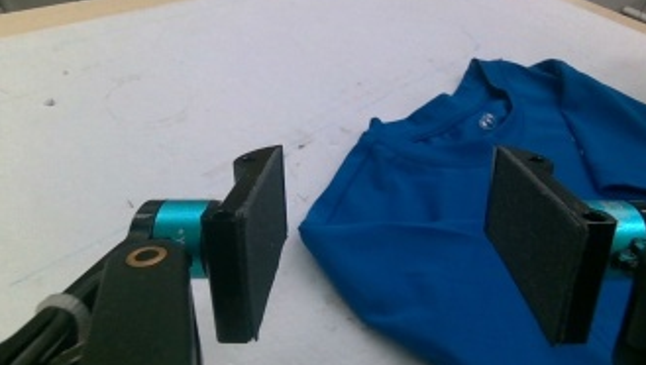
How far does the camera sit from the point at (x=586, y=63)?
37.0 centimeters.

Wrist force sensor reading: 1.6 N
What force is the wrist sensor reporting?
1.6 N

The point at (x=395, y=344) — depth?
17.2 centimeters.

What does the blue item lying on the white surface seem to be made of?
It seems to be made of soft, smooth fabric.

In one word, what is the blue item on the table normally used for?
Wearing

Need to know the nearer one: the shirt seen at (x=611, y=150) or the point at (x=480, y=44).
The shirt seen at (x=611, y=150).

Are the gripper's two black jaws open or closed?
Open, with a gap between

